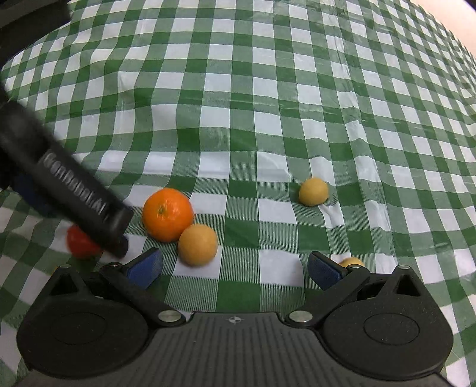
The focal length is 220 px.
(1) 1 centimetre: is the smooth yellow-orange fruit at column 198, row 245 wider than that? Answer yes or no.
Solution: yes
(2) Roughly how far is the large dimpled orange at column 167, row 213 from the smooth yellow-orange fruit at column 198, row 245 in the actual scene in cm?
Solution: approx. 3.0 centimetres
